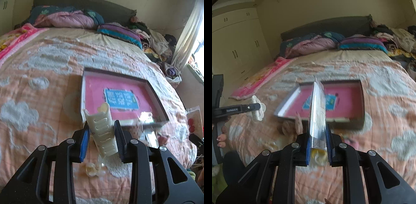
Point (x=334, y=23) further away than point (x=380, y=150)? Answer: yes
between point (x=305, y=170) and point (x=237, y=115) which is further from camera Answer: point (x=237, y=115)
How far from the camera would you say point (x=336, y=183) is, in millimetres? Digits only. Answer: 152
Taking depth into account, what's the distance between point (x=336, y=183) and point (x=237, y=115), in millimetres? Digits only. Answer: 643
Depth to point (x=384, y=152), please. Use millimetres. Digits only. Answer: 165
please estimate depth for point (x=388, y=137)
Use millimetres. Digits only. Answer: 187
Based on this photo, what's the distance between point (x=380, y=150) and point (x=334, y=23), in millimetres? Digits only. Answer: 2186
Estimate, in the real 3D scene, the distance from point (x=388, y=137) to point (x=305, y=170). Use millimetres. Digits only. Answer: 231
